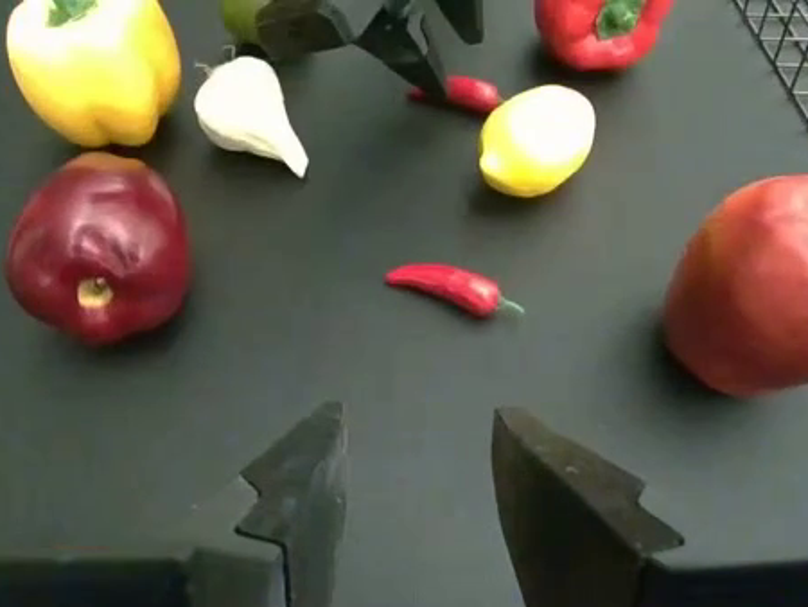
Suppose you stand behind the camera facing the same way. Which shoulder, right or left, is the lemon closer to? Answer: right
Say the lemon is blown rightward. Does it drift toward the edge or the middle of the image? Answer: the edge
